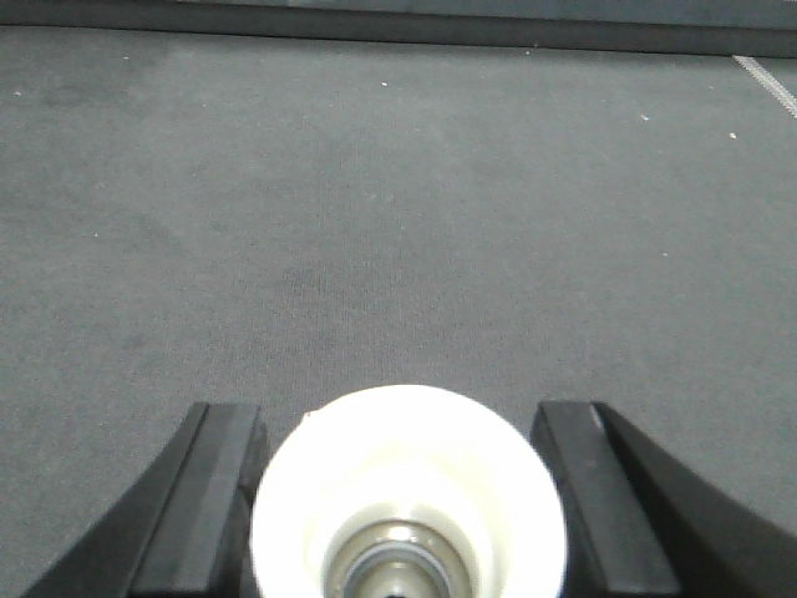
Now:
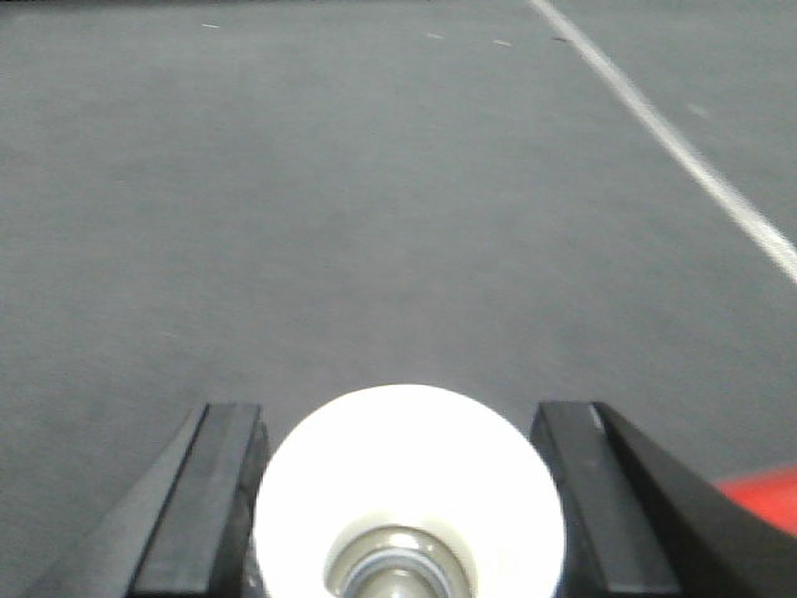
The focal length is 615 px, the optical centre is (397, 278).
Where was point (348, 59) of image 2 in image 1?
[505, 142]
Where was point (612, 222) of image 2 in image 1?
out of view
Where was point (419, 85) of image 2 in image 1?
[594, 186]
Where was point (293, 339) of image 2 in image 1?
out of view
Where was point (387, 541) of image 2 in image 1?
moved
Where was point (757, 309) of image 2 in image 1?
out of view
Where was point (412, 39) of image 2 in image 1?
[582, 119]
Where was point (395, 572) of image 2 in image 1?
moved
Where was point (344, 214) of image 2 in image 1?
[509, 380]
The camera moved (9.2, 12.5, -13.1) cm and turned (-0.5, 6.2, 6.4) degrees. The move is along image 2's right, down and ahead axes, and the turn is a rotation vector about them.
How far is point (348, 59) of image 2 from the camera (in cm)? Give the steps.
In image 1: (505, 142)
Lens distortion: small
With the camera's turn undone = (505, 142) rotated by (0.5, -6.2, -6.4) degrees = (422, 131)
Disparity in x = 422 − 348 = 74 px
Pixels from centre = 422 − 397 = 25 px
Depth = (focal length × move right − pixels from centre × move ahead) / disparity = (615 × 9.2 − 25 × (-13.1)) / 74 = (5658 − (-327.5)) / 74 = 5985.5 / 74 = 80.9 cm
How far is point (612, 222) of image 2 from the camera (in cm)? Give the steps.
In image 1: out of view, so can't triangulate
Estimated depth ≈ 59.7 cm
